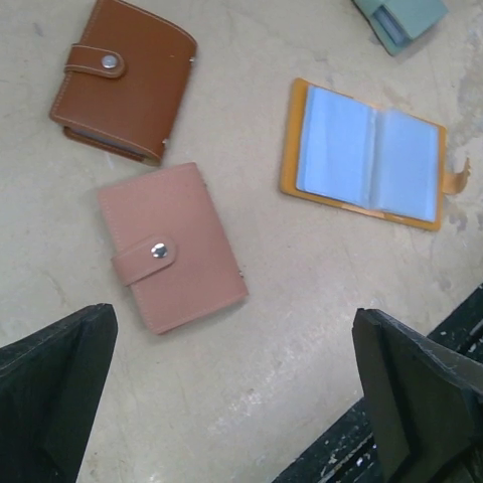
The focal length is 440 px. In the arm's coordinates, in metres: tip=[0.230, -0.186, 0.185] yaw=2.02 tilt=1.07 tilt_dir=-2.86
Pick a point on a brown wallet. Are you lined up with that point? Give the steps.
Brown wallet: at (129, 60)
Where the gripper would land, going straight down: (174, 324)
Gap right in the picture ≈ -0.042 m
Gap up in the picture ≈ 0.185 m
Picture right, in the arm's axes = (cos(yaw), sin(yaw)) = (cos(2.02), sin(2.02)) = (-0.434, 0.901)
Picture up, in the arm's axes = (-sin(yaw), cos(yaw)) = (-0.901, -0.434)
Move = gap right × picture right + gap up × picture up = -0.042 × (-0.434, 0.901) + 0.185 × (-0.901, -0.434) = (-0.148, -0.118) m
Goal = tip + move = (0.230, -0.186) + (-0.148, -0.118) = (0.082, -0.304) m
Distance to move = √((-0.148)² + (-0.118)²) = 0.189 m
Lined up (within 0.02 m)? 0.189 ≥ 0.02, so no
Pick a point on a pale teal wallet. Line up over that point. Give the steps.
Pale teal wallet: at (401, 19)
Where the gripper would land, going straight down: (174, 324)
Gap right in the picture ≈ 0.188 m
Gap up in the picture ≈ 0.271 m
Picture right, in the arm's axes = (cos(yaw), sin(yaw)) = (cos(2.02), sin(2.02)) = (-0.434, 0.901)
Picture up, in the arm's axes = (-sin(yaw), cos(yaw)) = (-0.901, -0.434)
Move = gap right × picture right + gap up × picture up = 0.188 × (-0.434, 0.901) + 0.271 × (-0.901, -0.434) = (-0.326, 0.052) m
Goal = tip + move = (0.230, -0.186) + (-0.326, 0.052) = (-0.096, -0.134) m
Distance to move = √((-0.326)² + 0.052²) = 0.330 m
Lined up before the move (within 0.02 m)? 0.330 ≥ 0.02, so no
